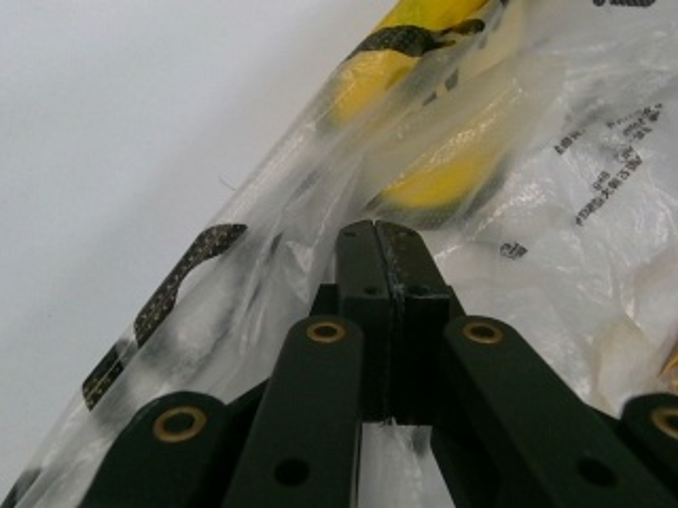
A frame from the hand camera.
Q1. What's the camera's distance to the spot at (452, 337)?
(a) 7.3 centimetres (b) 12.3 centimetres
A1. a

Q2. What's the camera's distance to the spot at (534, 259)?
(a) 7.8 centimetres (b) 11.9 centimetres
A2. b

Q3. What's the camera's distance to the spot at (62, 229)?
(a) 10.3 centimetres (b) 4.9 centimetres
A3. a

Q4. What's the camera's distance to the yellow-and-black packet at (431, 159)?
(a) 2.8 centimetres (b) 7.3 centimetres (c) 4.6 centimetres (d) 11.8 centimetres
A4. d

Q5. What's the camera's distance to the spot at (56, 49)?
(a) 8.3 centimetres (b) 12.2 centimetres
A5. b

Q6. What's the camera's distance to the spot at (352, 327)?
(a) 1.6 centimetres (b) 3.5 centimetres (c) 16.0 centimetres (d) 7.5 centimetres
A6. d

